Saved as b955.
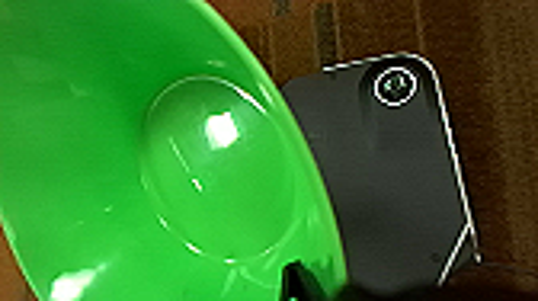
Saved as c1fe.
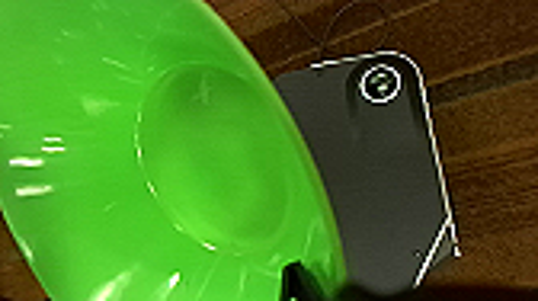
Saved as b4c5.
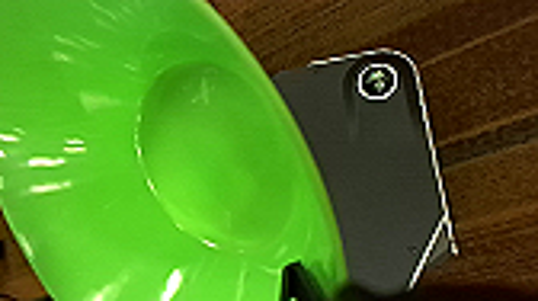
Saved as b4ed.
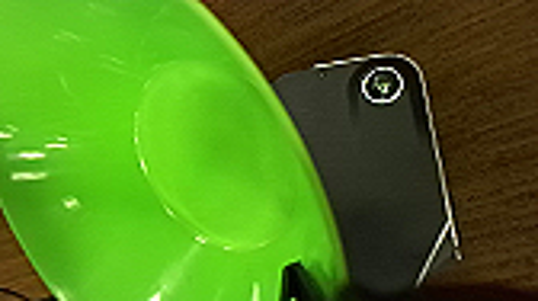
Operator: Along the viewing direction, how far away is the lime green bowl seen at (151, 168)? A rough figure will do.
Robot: 178 millimeters
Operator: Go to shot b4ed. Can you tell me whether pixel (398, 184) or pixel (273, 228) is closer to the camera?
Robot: pixel (273, 228)
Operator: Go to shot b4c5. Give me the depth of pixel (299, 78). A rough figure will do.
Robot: 498 millimeters
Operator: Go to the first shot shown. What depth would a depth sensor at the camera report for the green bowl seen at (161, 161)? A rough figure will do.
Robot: 186 millimeters
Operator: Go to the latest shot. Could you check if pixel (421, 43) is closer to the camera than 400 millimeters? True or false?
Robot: false
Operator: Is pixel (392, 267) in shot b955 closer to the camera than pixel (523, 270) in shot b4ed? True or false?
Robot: true
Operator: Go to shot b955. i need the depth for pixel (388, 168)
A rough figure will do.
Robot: 407 millimeters
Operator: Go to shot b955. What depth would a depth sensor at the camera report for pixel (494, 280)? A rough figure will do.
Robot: 580 millimeters
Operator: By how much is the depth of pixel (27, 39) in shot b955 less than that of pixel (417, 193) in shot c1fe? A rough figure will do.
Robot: 266 millimeters
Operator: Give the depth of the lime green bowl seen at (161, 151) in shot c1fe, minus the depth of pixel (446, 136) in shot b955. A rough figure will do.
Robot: -218 millimeters
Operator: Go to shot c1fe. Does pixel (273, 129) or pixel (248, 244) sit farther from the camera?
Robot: pixel (248, 244)
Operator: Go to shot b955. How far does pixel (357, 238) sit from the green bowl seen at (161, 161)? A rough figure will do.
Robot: 326 millimeters
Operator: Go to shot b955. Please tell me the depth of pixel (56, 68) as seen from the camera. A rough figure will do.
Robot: 152 millimeters
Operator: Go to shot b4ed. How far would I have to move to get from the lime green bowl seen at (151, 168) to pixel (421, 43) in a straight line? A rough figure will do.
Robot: 672 millimeters
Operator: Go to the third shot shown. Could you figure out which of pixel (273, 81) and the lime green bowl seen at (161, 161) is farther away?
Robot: pixel (273, 81)
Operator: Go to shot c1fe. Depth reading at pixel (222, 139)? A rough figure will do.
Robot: 166 millimeters
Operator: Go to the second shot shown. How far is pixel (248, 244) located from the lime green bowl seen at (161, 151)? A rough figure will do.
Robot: 76 millimeters
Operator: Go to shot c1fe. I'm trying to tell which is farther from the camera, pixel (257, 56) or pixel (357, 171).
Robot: pixel (257, 56)
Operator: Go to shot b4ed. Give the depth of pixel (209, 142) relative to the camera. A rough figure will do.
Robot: 161 millimeters
